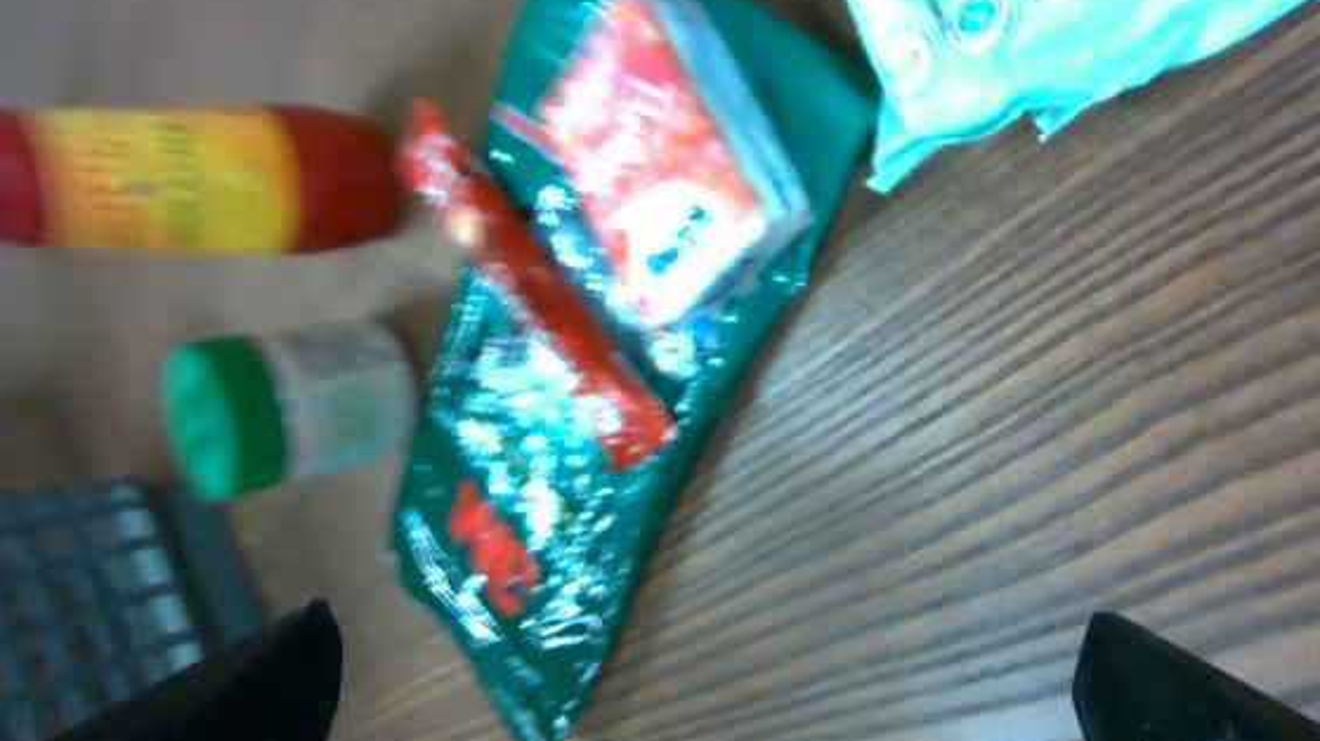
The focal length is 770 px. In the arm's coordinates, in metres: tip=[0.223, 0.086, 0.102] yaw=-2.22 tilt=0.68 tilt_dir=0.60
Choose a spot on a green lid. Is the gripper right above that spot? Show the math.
Green lid: pixel (220, 383)
Going straight down, the gripper lands at: (1006, 425)
Offset right in the picture ≈ -0.266 m
Offset up in the picture ≈ -0.015 m (measured in the arm's xy plane; from this camera angle, the point appears above the landing spot)
Picture right, in the arm's axes = (cos(yaw), sin(yaw)) = (cos(-2.22), sin(-2.22)) = (-0.605, -0.797)
Picture up, in the arm's axes = (-sin(yaw), cos(yaw)) = (0.797, -0.605)
Move = offset right × picture right + offset up × picture up = -0.266 × (-0.605, -0.797) + (-0.015) × (0.797, -0.605) = (0.149, 0.221) m
Target = tip + move = (0.223, 0.086) + (0.149, 0.221) = (0.372, 0.307) m
Length of the move = √(0.149² + 0.221²) = 0.267 m
Lined up (within 0.02 m)? 0.267 ≥ 0.02, so no
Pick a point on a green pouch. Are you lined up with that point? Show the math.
Green pouch: pixel (513, 477)
Going straight down, the gripper lands at: (1006, 425)
Offset right in the picture ≈ -0.176 m
Offset up in the picture ≈ -0.051 m
Picture right, in the arm's axes = (cos(yaw), sin(yaw)) = (cos(-2.22), sin(-2.22)) = (-0.605, -0.797)
Picture up, in the arm's axes = (-sin(yaw), cos(yaw)) = (0.797, -0.605)
Move = offset right × picture right + offset up × picture up = -0.176 × (-0.605, -0.797) + (-0.051) × (0.797, -0.605) = (0.066, 0.171) m
Target = tip + move = (0.223, 0.086) + (0.066, 0.171) = (0.289, 0.257) m
Length of the move = √(0.066² + 0.171²) = 0.183 m
Lined up (within 0.02 m)? 0.183 ≥ 0.02, so no
